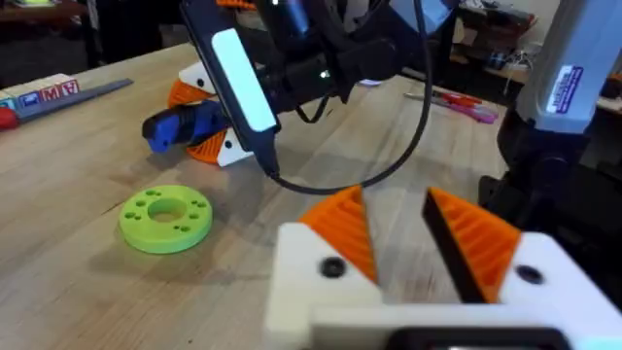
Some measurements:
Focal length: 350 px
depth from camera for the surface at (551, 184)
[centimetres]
Approximately 36 cm.

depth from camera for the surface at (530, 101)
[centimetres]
Approximately 35 cm.

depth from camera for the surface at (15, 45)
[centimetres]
Approximately 270 cm.

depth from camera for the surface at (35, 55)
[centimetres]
Approximately 260 cm.

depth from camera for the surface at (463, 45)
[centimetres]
Approximately 189 cm.

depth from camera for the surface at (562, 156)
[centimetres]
Approximately 35 cm.

